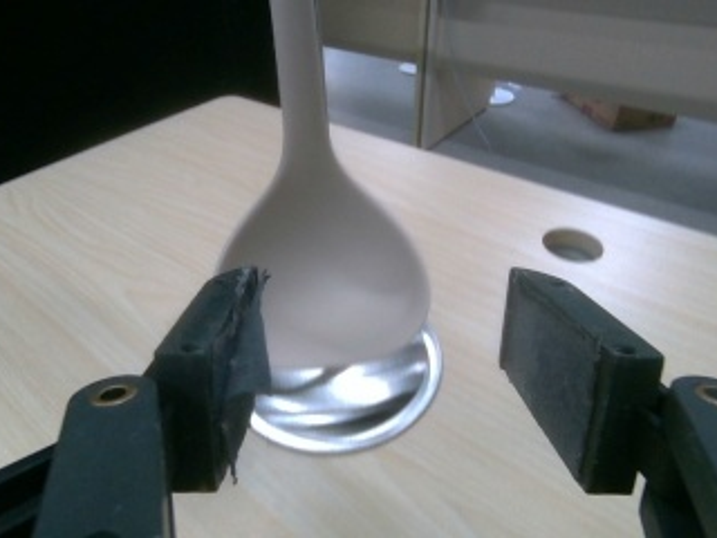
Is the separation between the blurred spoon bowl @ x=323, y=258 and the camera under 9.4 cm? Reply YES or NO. NO.
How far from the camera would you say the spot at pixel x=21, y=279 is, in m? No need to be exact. Approximately 0.41 m.
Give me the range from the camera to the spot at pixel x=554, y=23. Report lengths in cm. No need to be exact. Approximately 166 cm.
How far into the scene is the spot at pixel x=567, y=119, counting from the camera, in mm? Approximately 2533 mm.
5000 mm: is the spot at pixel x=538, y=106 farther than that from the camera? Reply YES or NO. NO.
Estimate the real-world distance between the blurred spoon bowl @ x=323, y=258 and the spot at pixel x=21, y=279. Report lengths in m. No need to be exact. Approximately 0.35 m.
